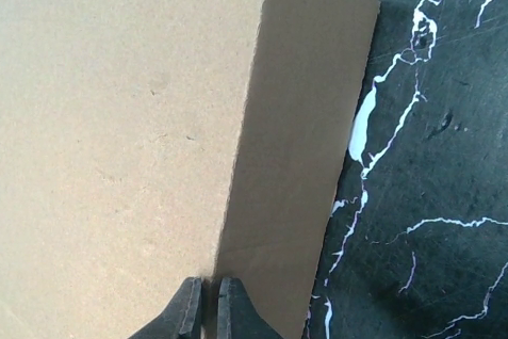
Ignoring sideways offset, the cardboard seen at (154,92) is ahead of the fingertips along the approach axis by 5.5 centimeters.
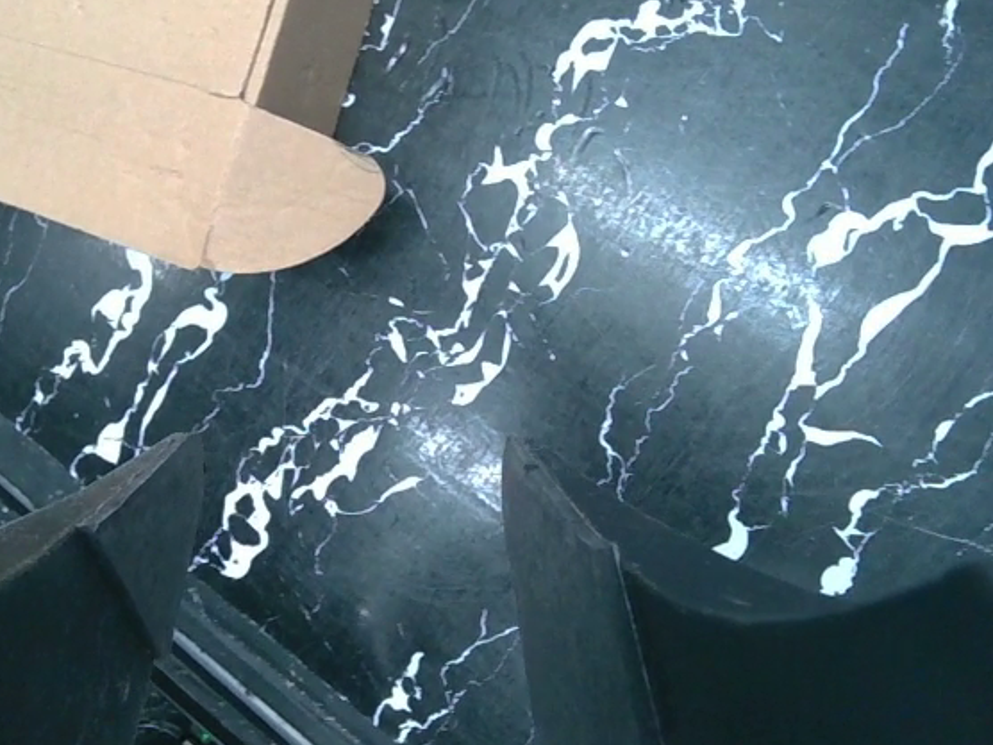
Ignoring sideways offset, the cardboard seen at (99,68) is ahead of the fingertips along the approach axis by 17.6 centimeters.
